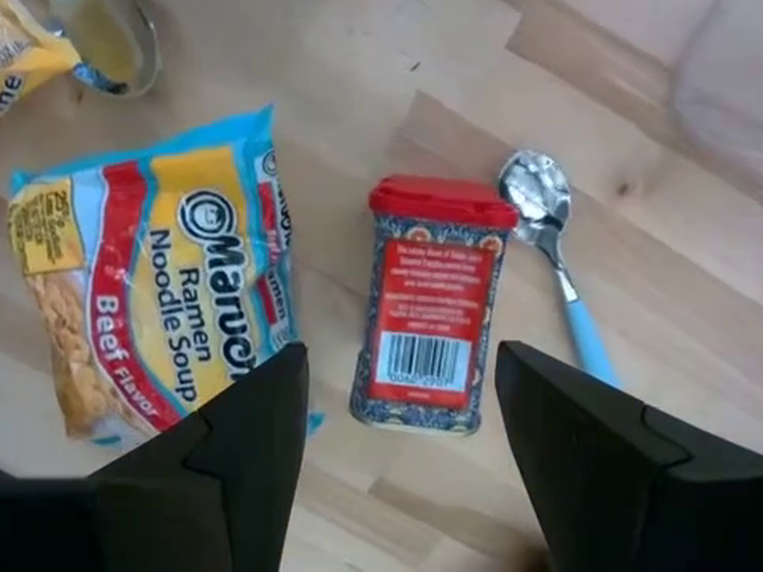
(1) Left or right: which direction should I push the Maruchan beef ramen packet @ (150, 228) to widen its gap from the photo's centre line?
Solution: left
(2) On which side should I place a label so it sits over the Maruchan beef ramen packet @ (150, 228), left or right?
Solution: left
